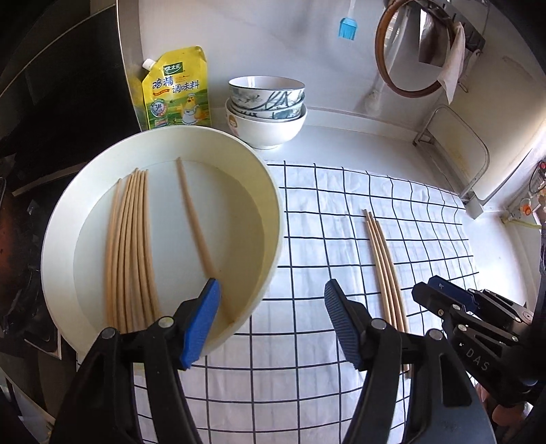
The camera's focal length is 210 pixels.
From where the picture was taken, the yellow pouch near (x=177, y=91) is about 293 mm away.
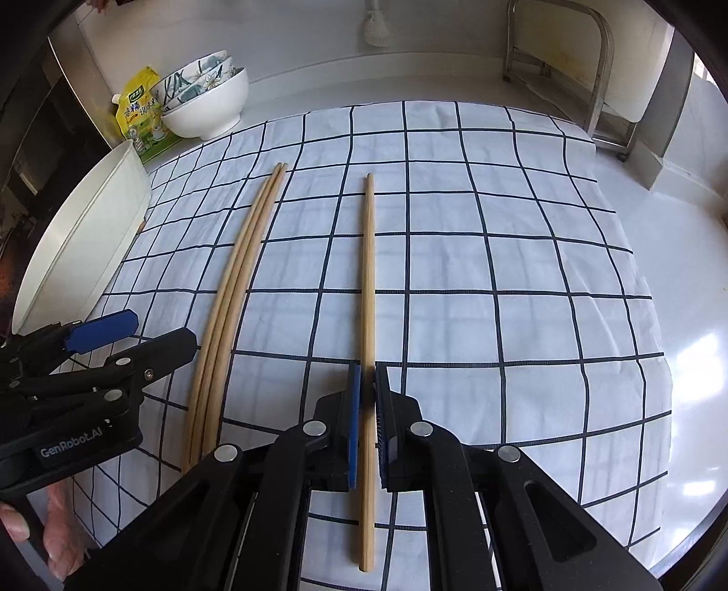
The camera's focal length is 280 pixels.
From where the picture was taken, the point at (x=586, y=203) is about 155 mm away.
